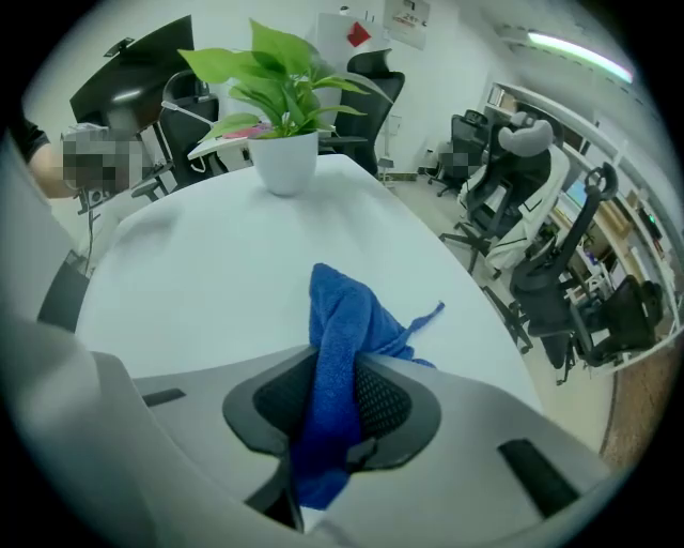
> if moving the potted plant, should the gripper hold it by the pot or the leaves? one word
Pot
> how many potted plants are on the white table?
There is one potted plant on the table.
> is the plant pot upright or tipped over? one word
Upright
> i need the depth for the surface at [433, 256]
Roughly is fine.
around 7 in
